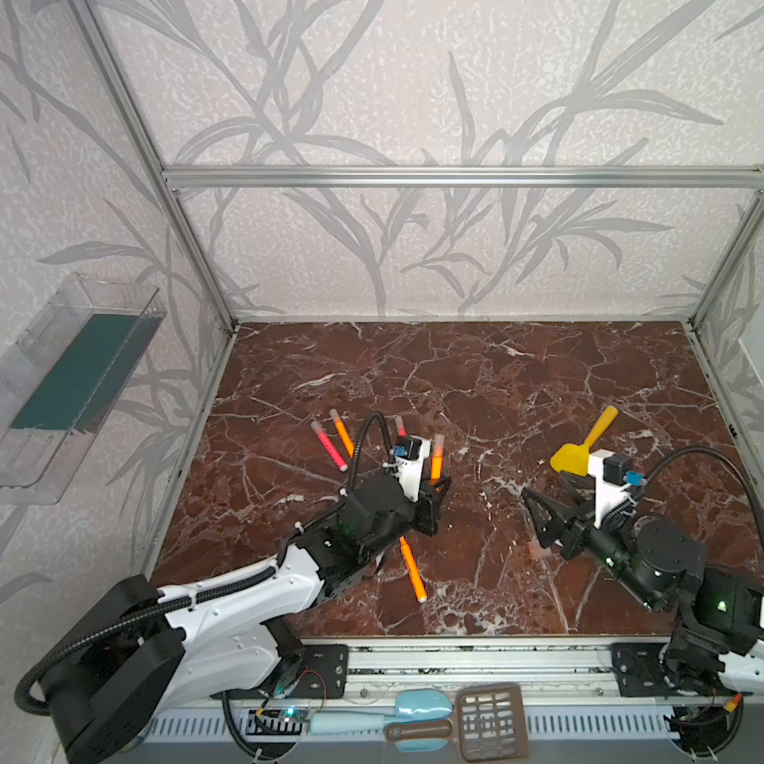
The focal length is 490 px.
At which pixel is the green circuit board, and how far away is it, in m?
(289, 720), 0.721 m
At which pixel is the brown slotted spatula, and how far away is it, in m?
(489, 724), 0.715 m
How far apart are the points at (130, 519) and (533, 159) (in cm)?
101.5
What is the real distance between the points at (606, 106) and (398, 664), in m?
1.01
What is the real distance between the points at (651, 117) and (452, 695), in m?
1.03
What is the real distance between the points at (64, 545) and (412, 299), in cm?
82.4
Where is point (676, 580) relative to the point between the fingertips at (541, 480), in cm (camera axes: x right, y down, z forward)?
11.2, 6.7, -17.3
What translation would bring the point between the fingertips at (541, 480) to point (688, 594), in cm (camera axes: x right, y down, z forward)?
12.4, 8.2, -17.5
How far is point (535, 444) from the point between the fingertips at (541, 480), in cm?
31.0
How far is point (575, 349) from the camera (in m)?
1.19
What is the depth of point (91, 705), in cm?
41.2
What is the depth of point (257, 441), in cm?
101.7
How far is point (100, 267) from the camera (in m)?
0.83
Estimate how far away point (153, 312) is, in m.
0.77
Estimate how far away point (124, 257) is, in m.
0.89
